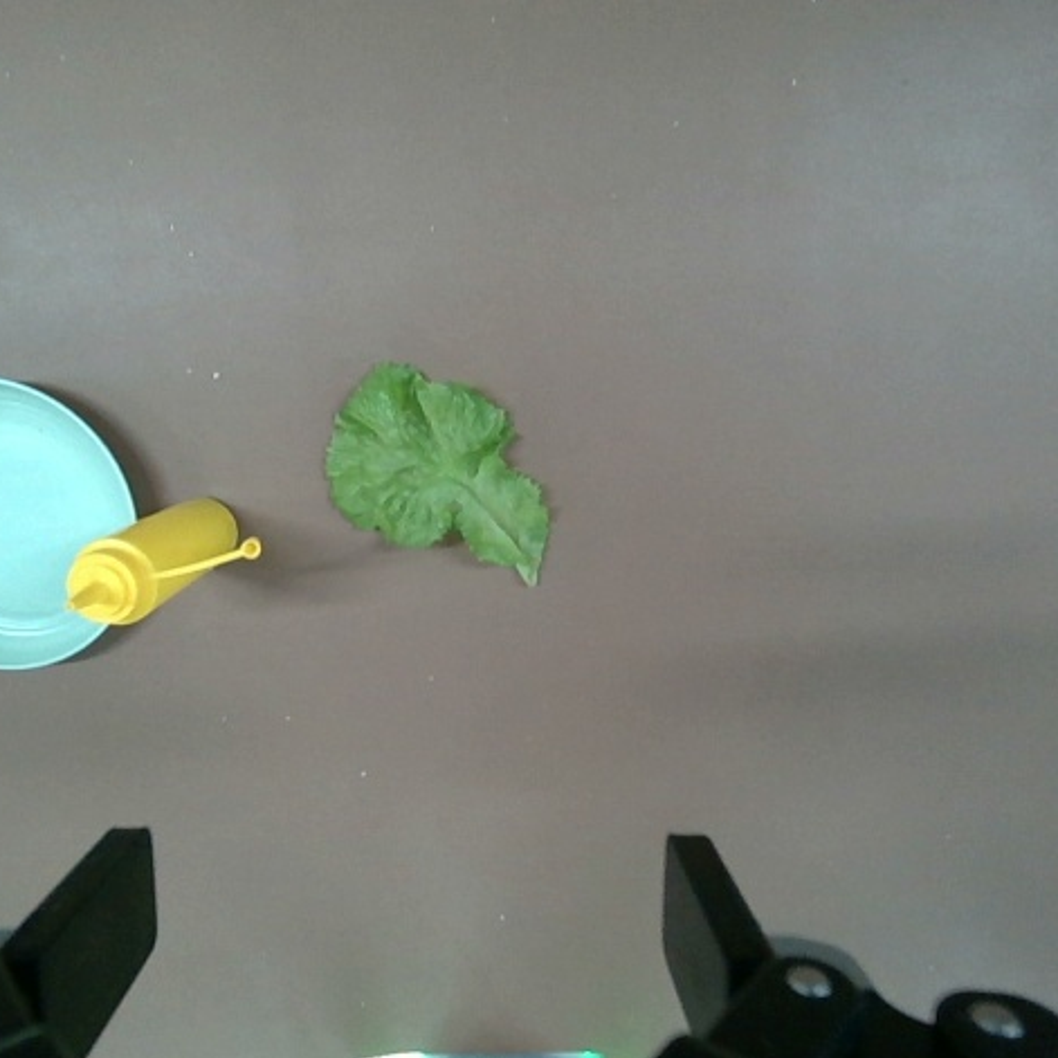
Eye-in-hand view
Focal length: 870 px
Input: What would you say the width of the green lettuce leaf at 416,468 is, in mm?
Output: Around 142 millimetres
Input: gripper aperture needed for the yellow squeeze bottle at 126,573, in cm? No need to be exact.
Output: Around 5 centimetres
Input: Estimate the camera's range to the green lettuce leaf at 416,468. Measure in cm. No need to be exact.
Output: Around 56 centimetres
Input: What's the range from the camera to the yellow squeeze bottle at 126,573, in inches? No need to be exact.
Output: Around 17 inches
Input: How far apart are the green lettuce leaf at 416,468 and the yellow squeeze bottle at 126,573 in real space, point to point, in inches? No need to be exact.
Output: Around 8 inches
